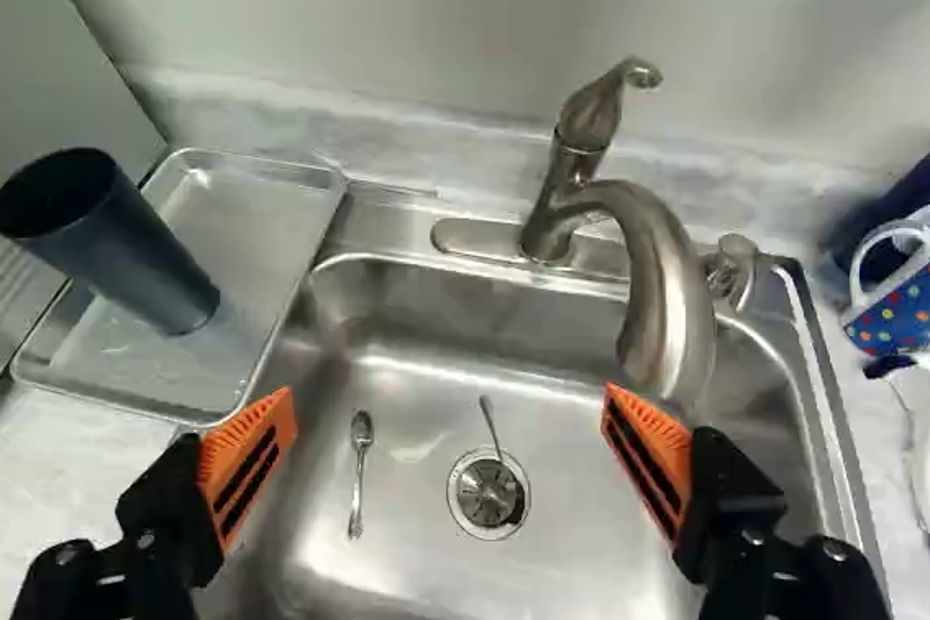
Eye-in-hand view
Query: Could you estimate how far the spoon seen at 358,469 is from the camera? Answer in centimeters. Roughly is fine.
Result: 53 cm
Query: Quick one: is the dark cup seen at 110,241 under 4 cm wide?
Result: no
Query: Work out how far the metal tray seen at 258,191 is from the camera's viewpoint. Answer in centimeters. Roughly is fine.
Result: 50 cm
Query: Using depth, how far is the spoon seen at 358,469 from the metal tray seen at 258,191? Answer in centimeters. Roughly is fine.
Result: 39 cm
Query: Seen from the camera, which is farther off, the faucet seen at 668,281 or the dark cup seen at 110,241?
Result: the dark cup
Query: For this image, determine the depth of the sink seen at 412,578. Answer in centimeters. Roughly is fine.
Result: 48 cm
